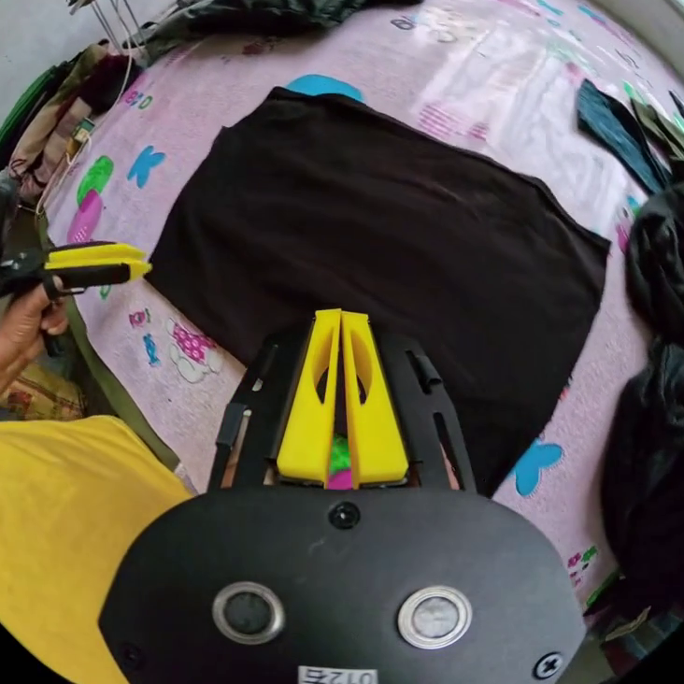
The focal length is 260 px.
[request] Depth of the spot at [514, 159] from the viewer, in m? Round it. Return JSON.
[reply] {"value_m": 0.29}
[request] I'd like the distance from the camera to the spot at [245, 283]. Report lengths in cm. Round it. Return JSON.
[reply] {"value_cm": 34}
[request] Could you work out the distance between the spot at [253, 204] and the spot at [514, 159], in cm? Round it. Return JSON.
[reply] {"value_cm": 41}
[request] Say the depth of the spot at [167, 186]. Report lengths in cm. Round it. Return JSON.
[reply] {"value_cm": 38}
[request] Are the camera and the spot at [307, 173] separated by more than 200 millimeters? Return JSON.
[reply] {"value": true}
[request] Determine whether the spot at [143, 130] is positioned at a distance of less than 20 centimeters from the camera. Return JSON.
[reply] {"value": false}
